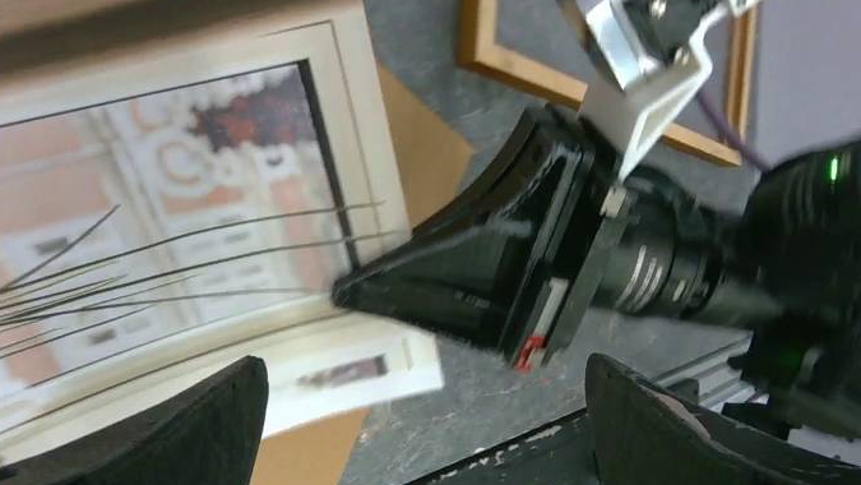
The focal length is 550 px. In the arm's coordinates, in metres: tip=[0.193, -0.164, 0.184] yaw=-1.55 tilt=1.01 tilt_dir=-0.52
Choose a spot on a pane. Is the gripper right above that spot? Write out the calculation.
Pane: at (198, 156)
Spot straight below the gripper: (235, 322)
Offset right in the image ≈ -0.016 m
Offset up in the image ≈ 0.073 m
Image right, in the arm's axes = (cos(yaw), sin(yaw)) = (cos(-1.55), sin(-1.55)) = (0.021, -1.000)
Image up, in the arm's axes = (-sin(yaw), cos(yaw)) = (1.000, 0.021)
Move = offset right * image right + offset up * image up = -0.016 * (0.021, -1.000) + 0.073 * (1.000, 0.021) = (0.073, 0.018) m
Goal = tip + move = (0.193, -0.164) + (0.073, 0.018) = (0.266, -0.146) m
Length of the move = sqrt(0.073^2 + 0.018^2) = 0.075 m
Lined up (within 0.02 m)? 0.075 >= 0.02, so no
